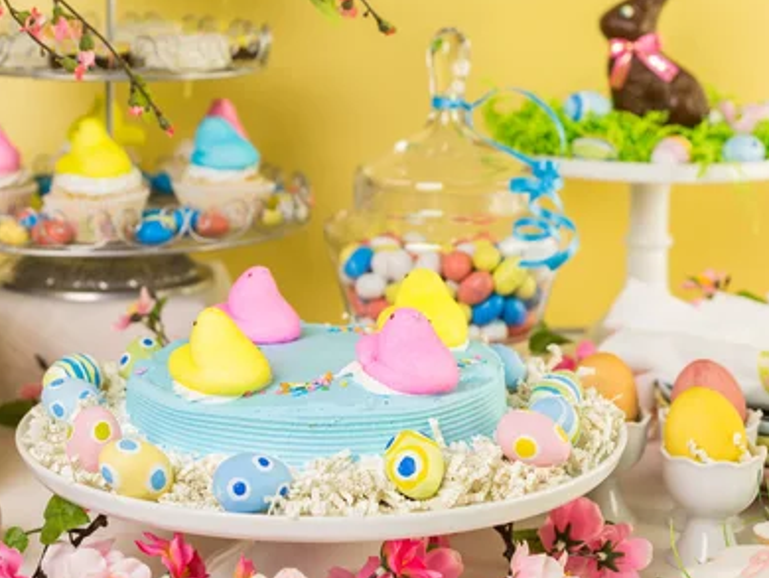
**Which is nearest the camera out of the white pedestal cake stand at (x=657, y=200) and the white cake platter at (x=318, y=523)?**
In the depth comparison of the white pedestal cake stand at (x=657, y=200) and the white cake platter at (x=318, y=523), the closer one is the white cake platter.

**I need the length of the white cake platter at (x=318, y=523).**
The real-world length of the white cake platter at (x=318, y=523) comes to approximately 0.27 m.

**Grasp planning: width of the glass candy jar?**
Width-wise, the glass candy jar comes in at 0.16 m.

